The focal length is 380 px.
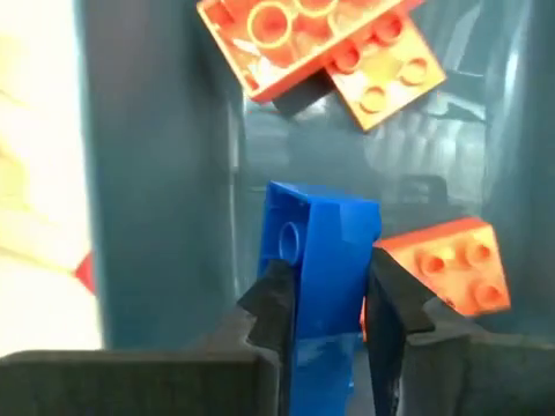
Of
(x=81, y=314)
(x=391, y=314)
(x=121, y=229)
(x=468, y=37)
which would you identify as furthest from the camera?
(x=81, y=314)

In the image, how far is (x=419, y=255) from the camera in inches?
5.24

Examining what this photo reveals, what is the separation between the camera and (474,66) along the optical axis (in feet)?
0.468

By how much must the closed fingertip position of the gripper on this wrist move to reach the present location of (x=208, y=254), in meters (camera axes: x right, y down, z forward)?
(-0.037, -0.001, 0.039)

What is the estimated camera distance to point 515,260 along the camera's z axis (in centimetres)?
14.3

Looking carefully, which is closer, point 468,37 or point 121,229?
point 121,229

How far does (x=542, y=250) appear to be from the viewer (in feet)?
0.435

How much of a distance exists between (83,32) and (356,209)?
72 mm

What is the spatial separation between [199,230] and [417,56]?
0.097 m

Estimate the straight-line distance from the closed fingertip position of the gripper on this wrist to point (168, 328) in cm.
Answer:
4.9

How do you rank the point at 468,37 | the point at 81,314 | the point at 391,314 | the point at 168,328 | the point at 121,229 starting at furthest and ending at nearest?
the point at 81,314 → the point at 468,37 → the point at 168,328 → the point at 121,229 → the point at 391,314

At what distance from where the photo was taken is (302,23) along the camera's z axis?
4.49 inches

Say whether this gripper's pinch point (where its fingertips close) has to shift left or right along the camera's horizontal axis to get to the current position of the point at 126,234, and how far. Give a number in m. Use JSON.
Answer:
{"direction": "left", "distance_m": 0.049}

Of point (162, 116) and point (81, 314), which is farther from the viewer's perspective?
point (81, 314)

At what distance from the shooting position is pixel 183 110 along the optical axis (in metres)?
0.127

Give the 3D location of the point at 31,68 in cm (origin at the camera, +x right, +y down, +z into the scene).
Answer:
(-11.0, -6.2, 16.5)

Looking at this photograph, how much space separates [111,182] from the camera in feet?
0.293

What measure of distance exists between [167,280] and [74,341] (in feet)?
0.348

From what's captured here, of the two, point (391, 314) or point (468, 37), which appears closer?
point (391, 314)

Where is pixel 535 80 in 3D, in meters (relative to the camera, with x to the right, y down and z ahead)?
(0.097, -0.048, 0.140)

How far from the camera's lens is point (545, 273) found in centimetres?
13.0

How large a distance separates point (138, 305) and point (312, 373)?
5.0 centimetres

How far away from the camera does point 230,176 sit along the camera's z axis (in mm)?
159

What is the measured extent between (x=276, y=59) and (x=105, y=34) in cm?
5.0

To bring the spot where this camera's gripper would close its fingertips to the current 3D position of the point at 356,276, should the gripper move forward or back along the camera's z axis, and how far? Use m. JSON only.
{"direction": "back", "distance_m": 0.018}

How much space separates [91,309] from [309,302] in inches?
5.44

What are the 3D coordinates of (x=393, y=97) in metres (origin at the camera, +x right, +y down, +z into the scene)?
(0.040, -0.038, 0.128)
